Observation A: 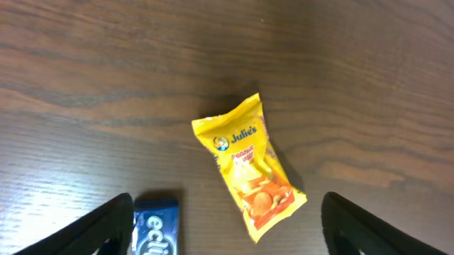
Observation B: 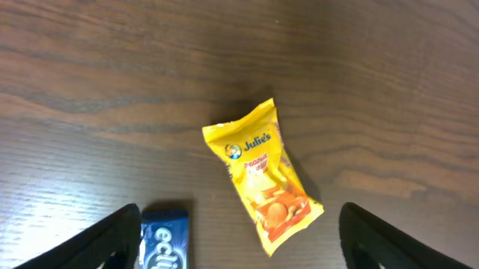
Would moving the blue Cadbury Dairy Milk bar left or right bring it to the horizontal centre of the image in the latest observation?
right
